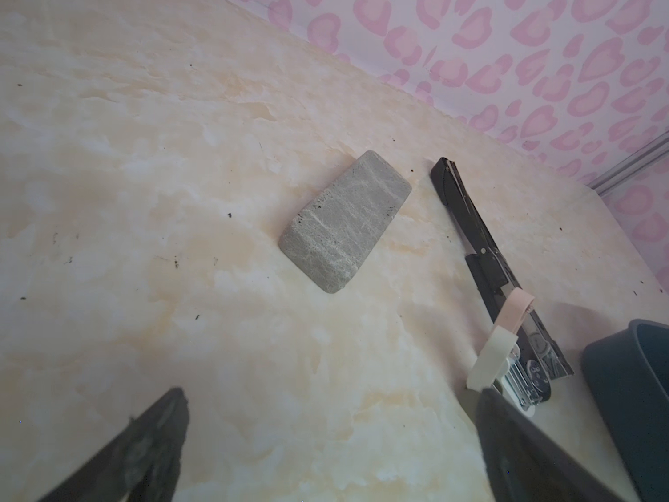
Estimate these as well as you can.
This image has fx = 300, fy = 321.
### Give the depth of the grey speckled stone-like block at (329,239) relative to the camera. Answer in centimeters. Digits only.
24.0

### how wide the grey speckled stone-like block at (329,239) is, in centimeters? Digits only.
6.3

